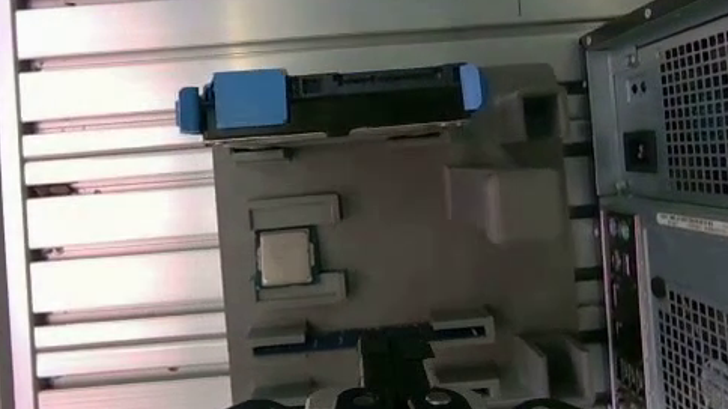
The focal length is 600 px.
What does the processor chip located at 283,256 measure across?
Around 0.034 m
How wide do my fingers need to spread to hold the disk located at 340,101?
Around 0.023 m
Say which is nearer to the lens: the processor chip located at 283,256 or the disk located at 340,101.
The disk
